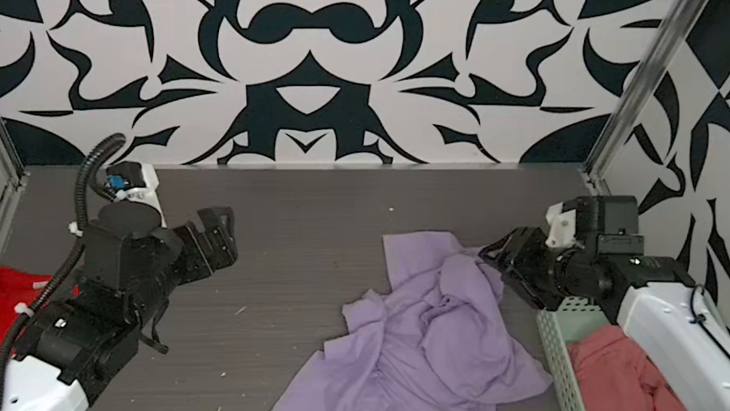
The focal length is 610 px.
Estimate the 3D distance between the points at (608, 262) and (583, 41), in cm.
60.5
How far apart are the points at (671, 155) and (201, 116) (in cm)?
83.4
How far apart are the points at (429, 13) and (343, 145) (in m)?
0.316
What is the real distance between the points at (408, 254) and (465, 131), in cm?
30.7
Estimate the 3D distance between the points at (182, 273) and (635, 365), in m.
0.671
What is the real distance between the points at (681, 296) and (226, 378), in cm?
61.7
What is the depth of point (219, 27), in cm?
104.9
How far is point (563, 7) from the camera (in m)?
1.025
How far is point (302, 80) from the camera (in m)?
1.113
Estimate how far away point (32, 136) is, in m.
1.222
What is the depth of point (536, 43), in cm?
107.7
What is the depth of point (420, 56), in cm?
109.2
